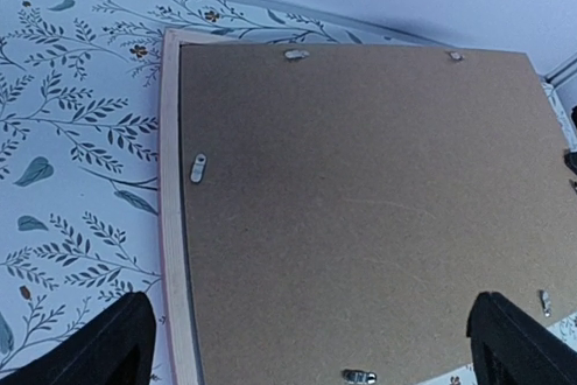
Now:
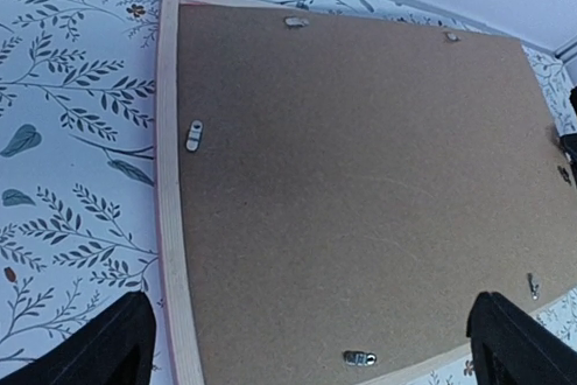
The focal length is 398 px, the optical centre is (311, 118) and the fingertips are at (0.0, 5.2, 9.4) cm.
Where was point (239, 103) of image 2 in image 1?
[241, 135]
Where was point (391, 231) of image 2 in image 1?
[391, 253]
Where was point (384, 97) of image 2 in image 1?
[384, 121]
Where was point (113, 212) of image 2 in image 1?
[119, 238]
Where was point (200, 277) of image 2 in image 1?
[203, 298]
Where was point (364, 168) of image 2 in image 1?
[364, 192]
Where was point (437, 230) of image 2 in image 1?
[440, 250]
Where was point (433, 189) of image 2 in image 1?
[436, 210]
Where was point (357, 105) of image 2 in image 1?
[357, 131]
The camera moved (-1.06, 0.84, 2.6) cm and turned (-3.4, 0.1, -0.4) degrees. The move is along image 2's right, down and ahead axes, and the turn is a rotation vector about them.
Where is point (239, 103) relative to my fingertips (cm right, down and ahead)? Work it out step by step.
Match in image 1: (241, 135)
Lens distortion: small
Without the rotation = (241, 135) rotated by (3.4, -0.1, 0.4) degrees = (240, 111)
Parallax in y = 111 − 103 = 8 px, too small to triangulate
Depth ≈ 29.6 cm
Right of the camera = (x − centre x) × depth / focal length = (239 − 311) × 29.6 / 398 = -5.4 cm
Down from the camera = (y − centre y) × depth / focal length = (103 − 118) × 29.6 / 398 = -1.1 cm
Offset = (right, down, depth) − fingertips = (-5.4, -1.1, 29.6) − (0.0, 5.2, 9.4) = (-5.4, -6.3, 20.2) cm
Between the fingers? no
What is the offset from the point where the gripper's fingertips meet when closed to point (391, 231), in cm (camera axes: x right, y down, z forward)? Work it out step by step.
Match in image 1: (391, 253)
Lens distortion: small
Without the rotation = (391, 253) rotated by (3.4, -0.1, 0.4) degrees = (388, 228)
Parallax in x = 388 − 391 = -3 px, too small to triangulate
Depth ≈ 28.7 cm
Right of the camera ≈ 6.0 cm
Down from the camera ≈ 8.5 cm
Offset = (right, down, depth) − fingertips = (6.0, 8.5, 28.7) − (0.0, 5.2, 9.4) = (6.0, 3.3, 19.3) cm
Between the fingers? no
